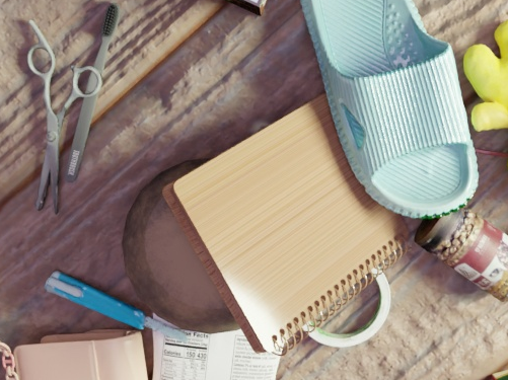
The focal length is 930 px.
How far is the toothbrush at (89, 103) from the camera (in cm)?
84.4
